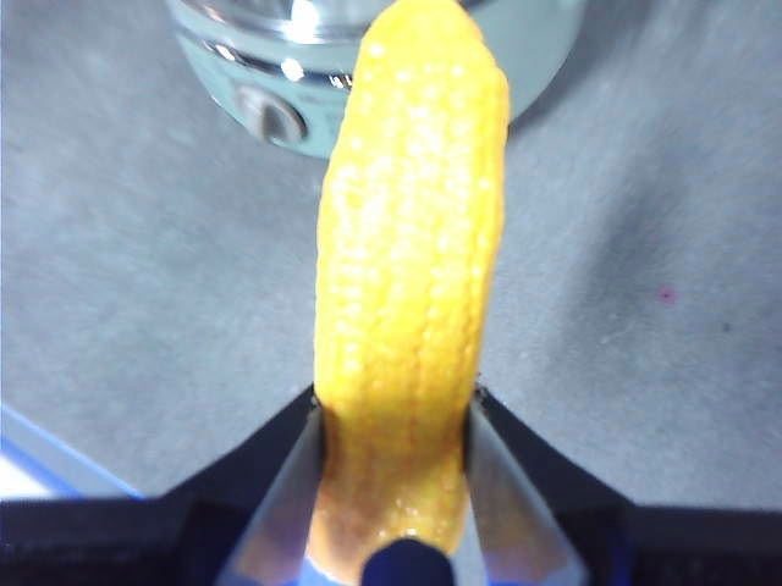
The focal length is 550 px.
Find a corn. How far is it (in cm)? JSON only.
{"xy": [411, 204], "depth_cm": 10.9}
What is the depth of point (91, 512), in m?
0.070
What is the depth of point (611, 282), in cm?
33.3
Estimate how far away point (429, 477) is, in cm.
12.1
